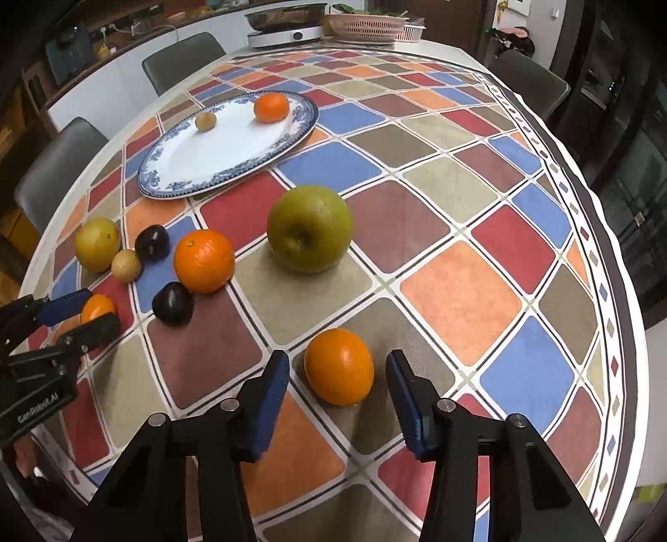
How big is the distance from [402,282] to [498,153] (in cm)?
22.2

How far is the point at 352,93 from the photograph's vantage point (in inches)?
11.21

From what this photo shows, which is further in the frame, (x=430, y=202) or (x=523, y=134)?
(x=523, y=134)

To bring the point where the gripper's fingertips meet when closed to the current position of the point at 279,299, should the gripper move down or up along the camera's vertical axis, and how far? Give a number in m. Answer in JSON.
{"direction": "up", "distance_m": 0.029}

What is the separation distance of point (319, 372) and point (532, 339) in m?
0.143

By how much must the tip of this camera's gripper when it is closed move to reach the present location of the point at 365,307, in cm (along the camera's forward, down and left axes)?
(1.9, -2.5, -1.5)

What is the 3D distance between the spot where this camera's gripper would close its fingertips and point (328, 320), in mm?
25

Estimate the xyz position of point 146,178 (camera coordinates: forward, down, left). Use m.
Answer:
(0.203, -0.118, 0.207)

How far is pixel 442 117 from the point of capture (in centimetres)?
25.6

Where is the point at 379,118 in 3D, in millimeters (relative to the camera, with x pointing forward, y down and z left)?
(246, -193, -49)

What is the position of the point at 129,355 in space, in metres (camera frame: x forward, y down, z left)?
(0.135, 0.048, 0.148)

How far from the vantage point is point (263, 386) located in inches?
3.46

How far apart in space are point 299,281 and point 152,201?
189 millimetres

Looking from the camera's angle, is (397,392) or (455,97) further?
(455,97)

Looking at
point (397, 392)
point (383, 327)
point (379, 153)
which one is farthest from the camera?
point (379, 153)

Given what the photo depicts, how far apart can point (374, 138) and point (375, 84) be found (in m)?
0.183

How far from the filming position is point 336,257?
0.452 feet

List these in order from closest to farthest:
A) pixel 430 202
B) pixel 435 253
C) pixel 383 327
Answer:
1. pixel 383 327
2. pixel 435 253
3. pixel 430 202

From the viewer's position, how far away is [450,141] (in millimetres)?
229

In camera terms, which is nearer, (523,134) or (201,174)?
(201,174)

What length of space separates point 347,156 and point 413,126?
4.16 inches

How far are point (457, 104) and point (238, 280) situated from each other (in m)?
0.384

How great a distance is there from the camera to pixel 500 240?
17.0cm

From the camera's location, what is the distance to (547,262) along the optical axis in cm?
16.1

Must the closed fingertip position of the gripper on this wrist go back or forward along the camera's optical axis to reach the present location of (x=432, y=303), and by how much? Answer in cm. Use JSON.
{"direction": "forward", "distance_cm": 1.9}

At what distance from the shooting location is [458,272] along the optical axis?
158 millimetres

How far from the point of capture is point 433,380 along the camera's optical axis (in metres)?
0.129
